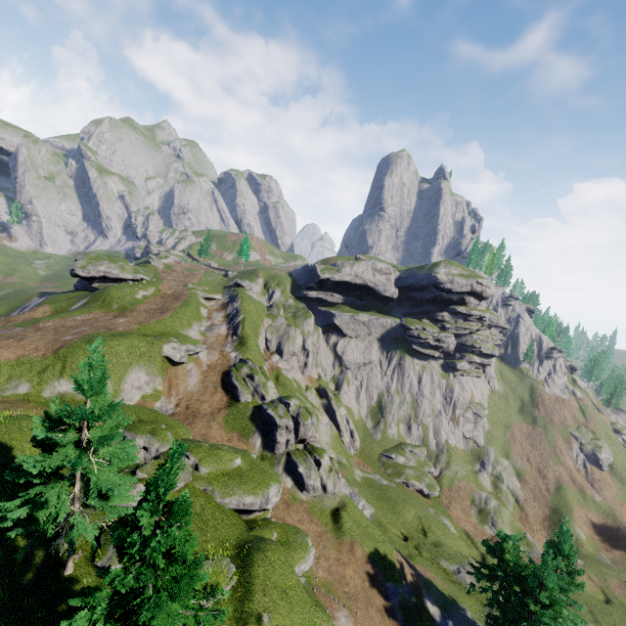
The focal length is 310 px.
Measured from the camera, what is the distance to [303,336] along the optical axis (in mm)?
66375

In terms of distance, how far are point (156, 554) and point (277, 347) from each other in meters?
54.4

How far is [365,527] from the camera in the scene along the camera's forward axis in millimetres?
34219

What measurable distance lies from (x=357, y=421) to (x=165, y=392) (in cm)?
4068

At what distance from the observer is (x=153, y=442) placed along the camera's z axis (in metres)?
27.7

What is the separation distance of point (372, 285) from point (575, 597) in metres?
60.6

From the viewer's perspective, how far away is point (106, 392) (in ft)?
56.9

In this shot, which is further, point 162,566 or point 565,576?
point 565,576

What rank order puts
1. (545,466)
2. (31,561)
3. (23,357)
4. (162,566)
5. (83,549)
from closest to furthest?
(162,566), (31,561), (83,549), (23,357), (545,466)

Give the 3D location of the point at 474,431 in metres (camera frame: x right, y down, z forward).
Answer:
(36.11, 26.51, 69.81)

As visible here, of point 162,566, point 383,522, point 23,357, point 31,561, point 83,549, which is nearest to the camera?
point 162,566

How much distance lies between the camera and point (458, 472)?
63312 millimetres

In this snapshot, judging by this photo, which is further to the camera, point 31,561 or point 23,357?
point 23,357

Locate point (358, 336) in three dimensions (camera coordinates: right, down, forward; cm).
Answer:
(1083, 570, 7450)

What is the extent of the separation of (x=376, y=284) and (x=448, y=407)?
107ft

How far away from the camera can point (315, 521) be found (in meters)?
33.3

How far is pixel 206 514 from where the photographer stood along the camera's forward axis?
2231 centimetres

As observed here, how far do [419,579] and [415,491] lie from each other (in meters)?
26.2

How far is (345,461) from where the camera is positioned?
55.7 m

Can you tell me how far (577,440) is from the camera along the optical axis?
72.9 meters

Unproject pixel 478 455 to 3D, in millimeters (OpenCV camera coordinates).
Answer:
(36383, 31231, 68688)

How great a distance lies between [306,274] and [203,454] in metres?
58.1
